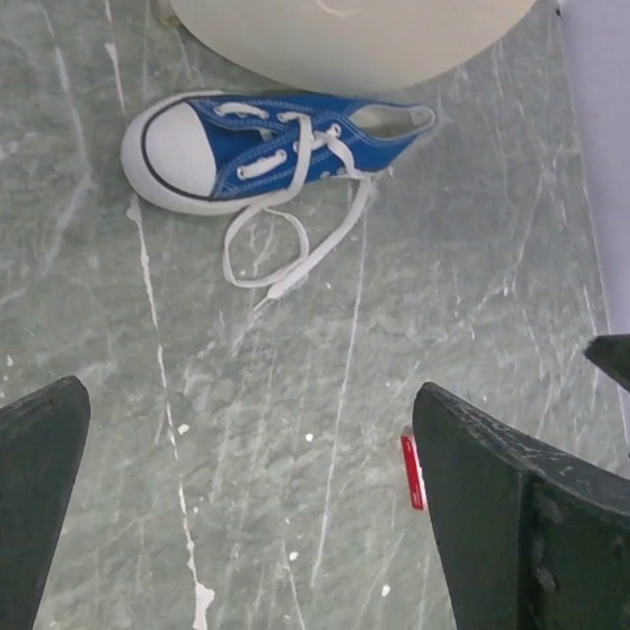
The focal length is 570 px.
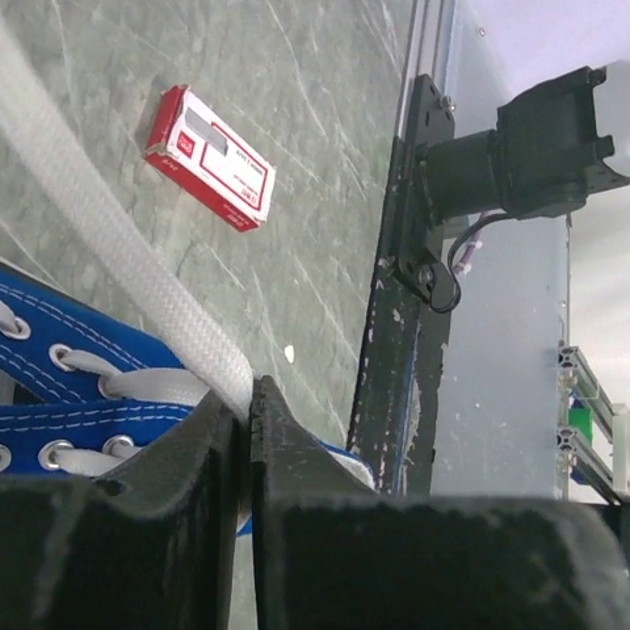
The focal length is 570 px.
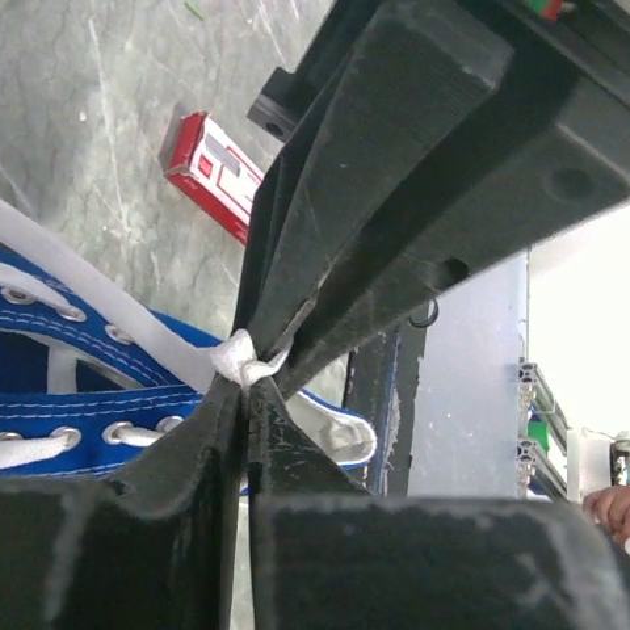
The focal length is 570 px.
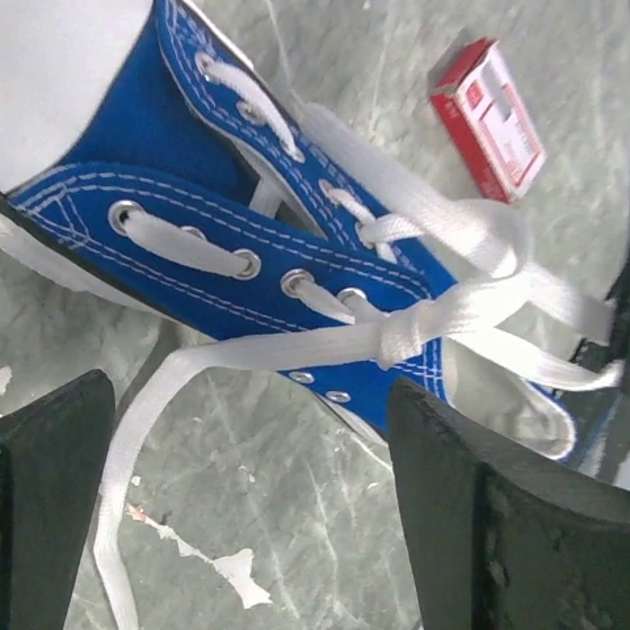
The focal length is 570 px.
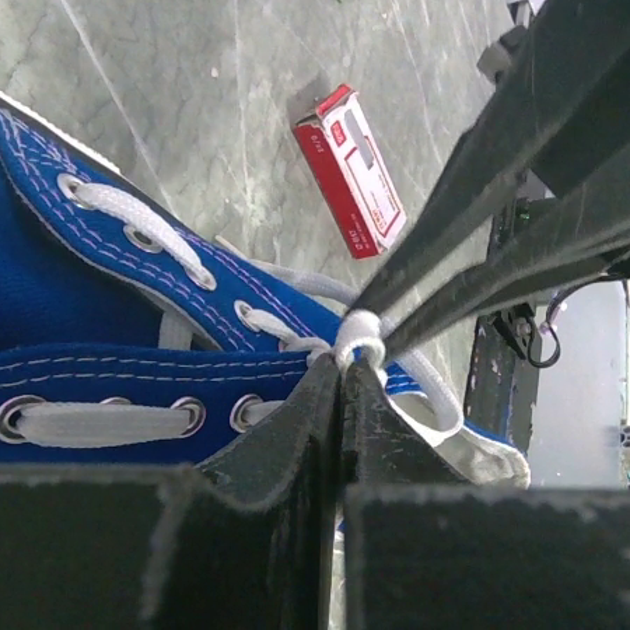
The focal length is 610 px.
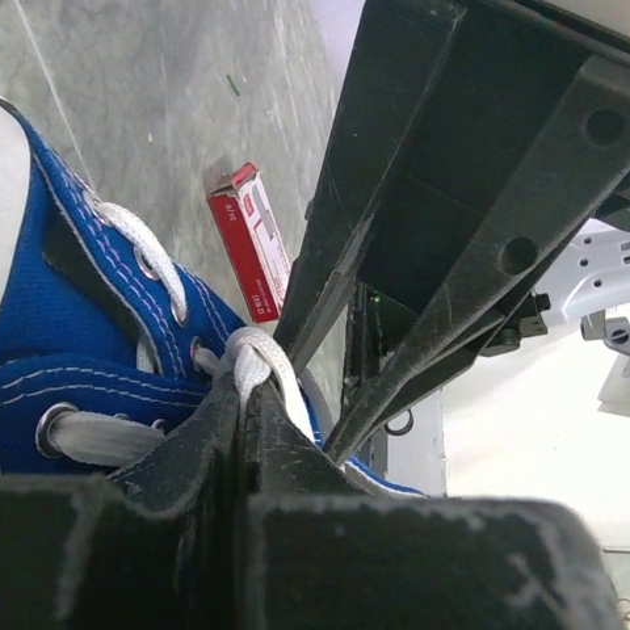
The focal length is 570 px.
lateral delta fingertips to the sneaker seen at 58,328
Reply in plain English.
My estimate is 1.3 in left.
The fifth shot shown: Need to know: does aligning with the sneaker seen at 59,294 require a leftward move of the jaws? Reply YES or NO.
YES
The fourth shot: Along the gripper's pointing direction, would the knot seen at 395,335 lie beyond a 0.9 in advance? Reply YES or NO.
NO
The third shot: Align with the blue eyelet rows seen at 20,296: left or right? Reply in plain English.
My answer: left.
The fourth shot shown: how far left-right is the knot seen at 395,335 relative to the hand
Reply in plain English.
1.5 in right or so.
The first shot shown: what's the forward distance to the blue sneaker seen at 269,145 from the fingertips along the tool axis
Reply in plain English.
About 11.0 in.
